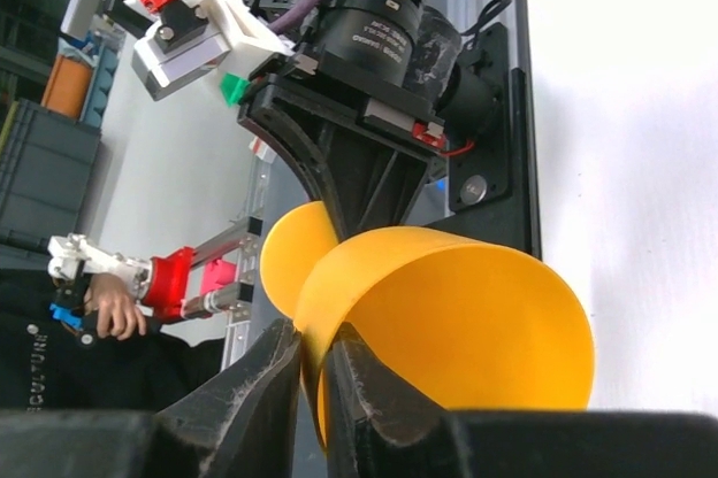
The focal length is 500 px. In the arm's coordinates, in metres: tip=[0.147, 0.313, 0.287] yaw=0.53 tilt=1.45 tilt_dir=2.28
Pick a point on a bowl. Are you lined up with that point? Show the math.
Bowl: at (457, 314)
Where the gripper would land if lowered straight down: (415, 352)
Error right in the picture: about 0.015 m
Error up in the picture: about 0.010 m
Picture right, in the arm's axes = (cos(yaw), sin(yaw)) = (cos(0.53), sin(0.53)) = (0.863, 0.506)
Picture up, in the arm's axes = (-sin(yaw), cos(yaw)) = (-0.506, 0.863)
Move = error right * picture right + error up * picture up = 0.015 * (0.863, 0.506) + 0.010 * (-0.506, 0.863) = (0.008, 0.016) m
New position = tip + move = (0.147, 0.313) + (0.008, 0.016) = (0.155, 0.329) m
Distance to move = sqrt(0.008^2 + 0.016^2) = 0.018 m
Lined up (within 0.02 m)? 0.018 < 0.02, so yes
